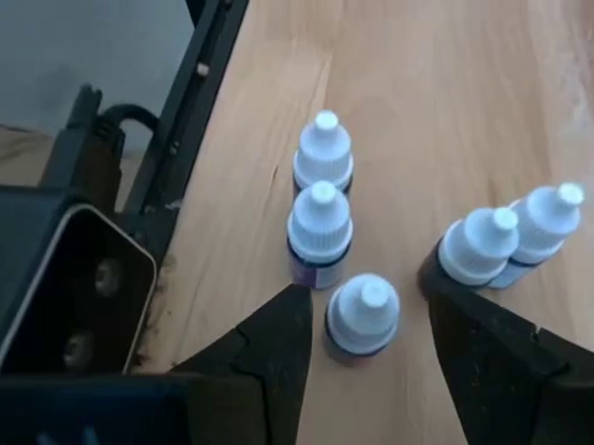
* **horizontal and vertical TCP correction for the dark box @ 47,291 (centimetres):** left: 6.8 / up: 1.5
